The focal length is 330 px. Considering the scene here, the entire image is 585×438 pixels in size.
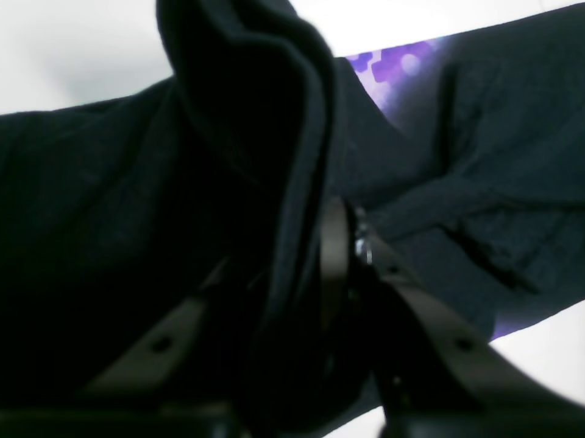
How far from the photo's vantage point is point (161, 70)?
6.64 inches

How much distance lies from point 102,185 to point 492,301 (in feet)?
0.67

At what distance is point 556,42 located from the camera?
8.61 inches

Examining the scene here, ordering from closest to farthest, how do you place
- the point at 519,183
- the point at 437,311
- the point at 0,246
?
the point at 437,311 < the point at 0,246 < the point at 519,183

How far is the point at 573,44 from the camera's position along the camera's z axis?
0.22 meters

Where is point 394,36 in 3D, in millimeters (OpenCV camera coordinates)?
(61, -109, 194)

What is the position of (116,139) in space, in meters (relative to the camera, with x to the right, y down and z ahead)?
(-0.070, -0.032, 0.137)

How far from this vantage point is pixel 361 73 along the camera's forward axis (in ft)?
0.61

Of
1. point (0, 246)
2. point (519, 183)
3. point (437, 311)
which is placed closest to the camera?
point (437, 311)

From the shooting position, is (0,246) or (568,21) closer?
(0,246)

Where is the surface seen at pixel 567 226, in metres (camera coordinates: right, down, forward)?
(0.172, 0.005, 0.194)

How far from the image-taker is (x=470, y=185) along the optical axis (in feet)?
0.58

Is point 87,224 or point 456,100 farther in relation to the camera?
point 456,100

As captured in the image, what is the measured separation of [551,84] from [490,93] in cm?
5.7

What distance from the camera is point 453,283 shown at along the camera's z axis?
179mm

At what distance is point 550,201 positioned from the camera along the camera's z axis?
0.628ft

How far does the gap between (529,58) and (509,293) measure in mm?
157

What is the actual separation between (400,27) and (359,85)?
49 mm

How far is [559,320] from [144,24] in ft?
0.95

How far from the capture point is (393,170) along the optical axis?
0.18 meters

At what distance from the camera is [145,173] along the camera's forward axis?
5.31 inches

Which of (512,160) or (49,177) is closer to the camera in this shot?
(49,177)
